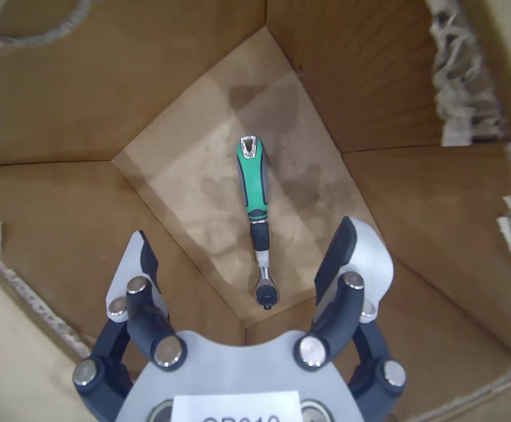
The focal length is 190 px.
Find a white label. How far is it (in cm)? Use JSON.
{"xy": [281, 406], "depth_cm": 4.6}
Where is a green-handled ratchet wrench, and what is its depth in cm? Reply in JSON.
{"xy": [252, 172], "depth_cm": 19.5}
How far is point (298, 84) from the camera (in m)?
0.190
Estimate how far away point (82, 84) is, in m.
0.113
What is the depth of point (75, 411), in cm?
11.0
